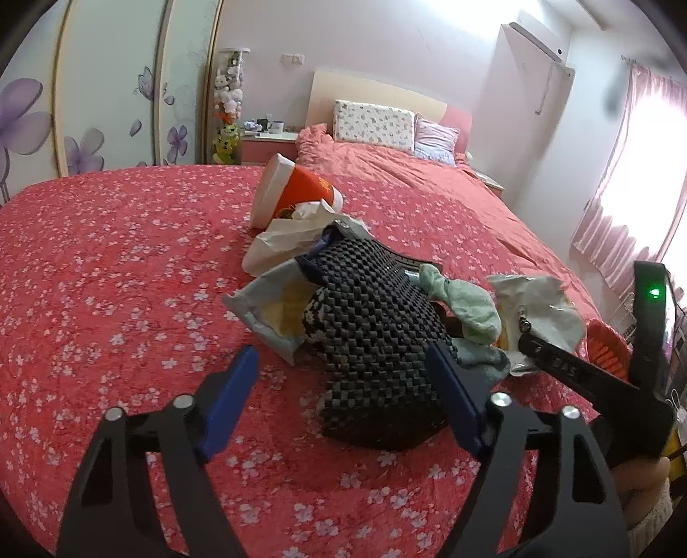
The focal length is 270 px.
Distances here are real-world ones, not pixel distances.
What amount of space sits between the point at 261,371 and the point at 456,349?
0.392ft

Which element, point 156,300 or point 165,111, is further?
point 165,111

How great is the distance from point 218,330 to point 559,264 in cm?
149.6

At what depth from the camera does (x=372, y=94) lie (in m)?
1.73

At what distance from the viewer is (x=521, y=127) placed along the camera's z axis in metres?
2.01

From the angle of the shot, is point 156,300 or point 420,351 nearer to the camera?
point 420,351

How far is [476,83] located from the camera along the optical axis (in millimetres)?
1722

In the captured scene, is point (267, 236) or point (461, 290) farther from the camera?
point (267, 236)

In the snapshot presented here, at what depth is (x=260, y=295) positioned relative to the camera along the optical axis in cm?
15.6

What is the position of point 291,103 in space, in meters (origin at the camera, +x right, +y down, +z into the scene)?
(-0.414, -1.406, 1.772)

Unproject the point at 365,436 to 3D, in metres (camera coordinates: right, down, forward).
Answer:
(0.012, 0.087, 0.129)

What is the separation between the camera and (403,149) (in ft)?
6.06

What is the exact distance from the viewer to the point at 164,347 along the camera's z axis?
149mm

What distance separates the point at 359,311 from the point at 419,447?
9.5cm

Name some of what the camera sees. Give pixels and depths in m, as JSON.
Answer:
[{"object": "tipped orange cup", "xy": [293, 190], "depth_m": 0.231}, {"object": "black woven bag", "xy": [376, 345], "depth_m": 0.134}]

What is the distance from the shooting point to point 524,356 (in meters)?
0.18

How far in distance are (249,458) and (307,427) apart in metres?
0.04

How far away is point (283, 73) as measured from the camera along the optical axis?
5.218 feet
